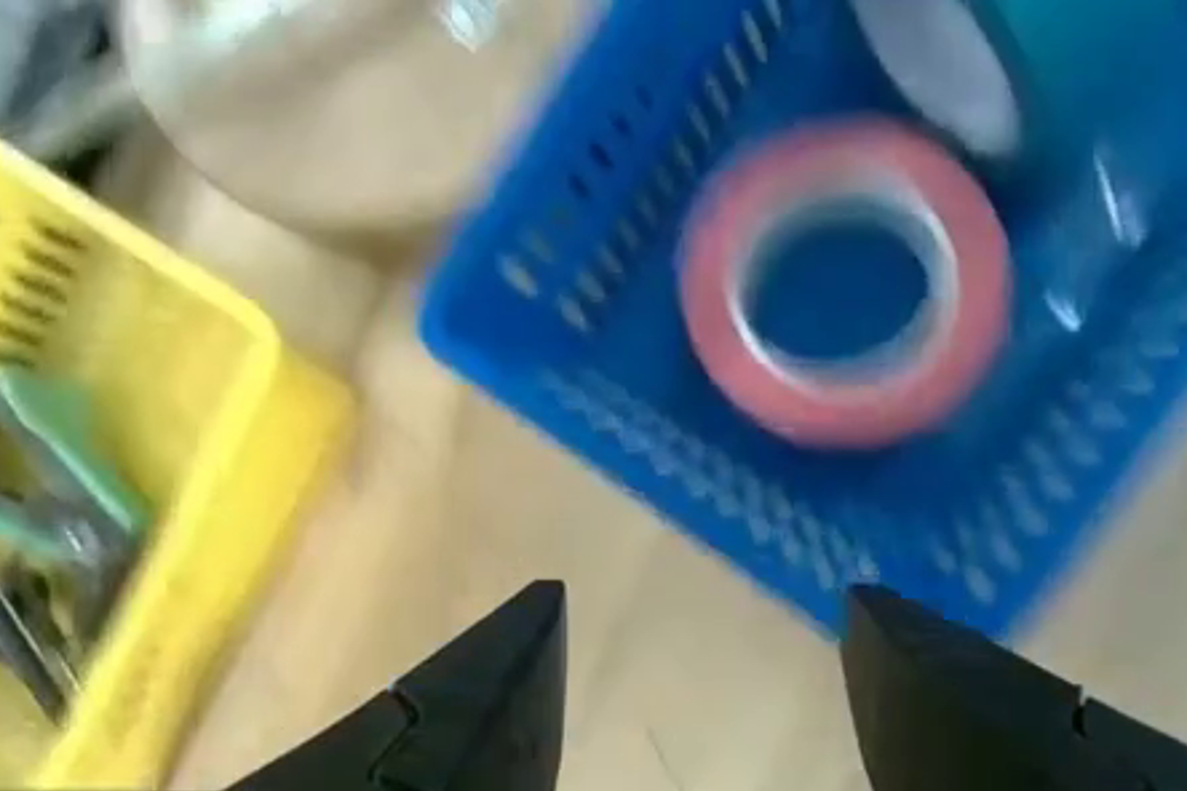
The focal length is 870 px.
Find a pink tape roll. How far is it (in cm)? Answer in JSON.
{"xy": [843, 279], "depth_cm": 17.2}
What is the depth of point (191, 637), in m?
0.199
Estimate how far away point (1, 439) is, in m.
0.225
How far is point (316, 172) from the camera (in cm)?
18.4
